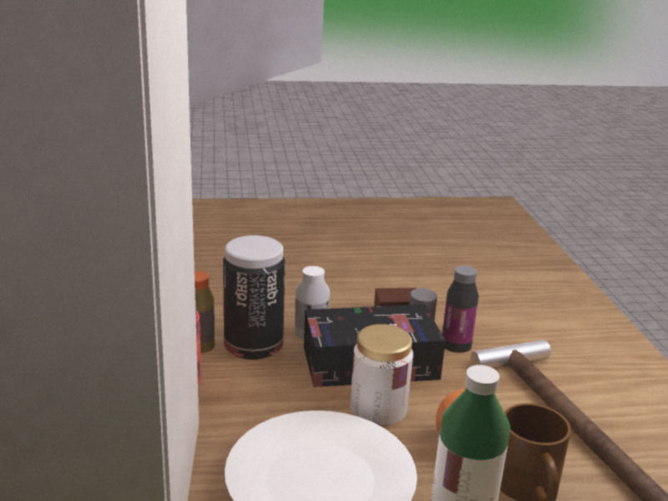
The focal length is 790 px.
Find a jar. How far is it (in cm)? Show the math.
Position in the image: (254, 296)
Endpoints: (254, 235), (254, 359)
Span in the image = 359 − 235 = 124 px
Real span ≈ 16.5 cm
Depth = focal length × real span ÷ span in the image = 790 × 16.5 ÷ 124 = 105.1 cm
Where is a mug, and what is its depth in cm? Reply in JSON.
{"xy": [533, 457], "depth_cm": 81.5}
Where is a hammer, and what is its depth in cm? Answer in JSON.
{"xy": [571, 412], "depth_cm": 95.2}
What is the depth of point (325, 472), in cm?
86.3
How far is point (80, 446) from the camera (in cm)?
64.0
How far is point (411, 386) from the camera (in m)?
1.027
